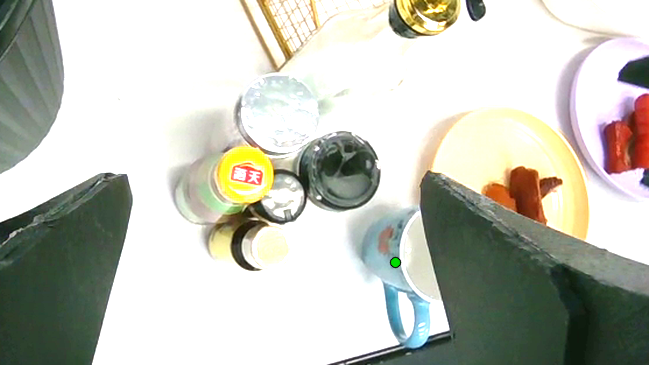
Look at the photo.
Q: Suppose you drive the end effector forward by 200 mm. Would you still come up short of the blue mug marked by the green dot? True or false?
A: false
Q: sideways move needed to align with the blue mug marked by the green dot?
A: right: 96 mm
